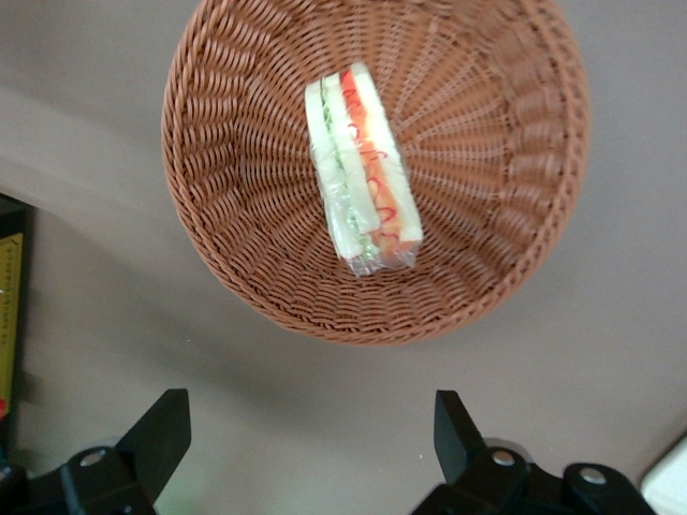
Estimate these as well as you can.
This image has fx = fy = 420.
The surface at (488, 433) to the sandwich located at (364, 178), how far? Answer in a sentence.
The distance is about 319 millimetres.

Give the 3D distance separating the basket located at (247, 247) and the surface at (231, 256). Tell me briefly.
Close to 18 millimetres.

How much distance lies between the surface at (172, 446) and the surface at (557, 393), point to point? Tell me briefly.
Looks like 378 millimetres.

How far away from the viewer does the surface at (594, 171) sit? Tell me briefly.
Depth: 325 millimetres.

Which is nearest the camera out of the sandwich located at (364, 178) and the basket located at (247, 247)? Tell me briefly.
The sandwich, it seems.

How far do you reckon the surface at (250, 390) is from the surface at (594, 171)? Tell me briefly.
Just about 379 millimetres.

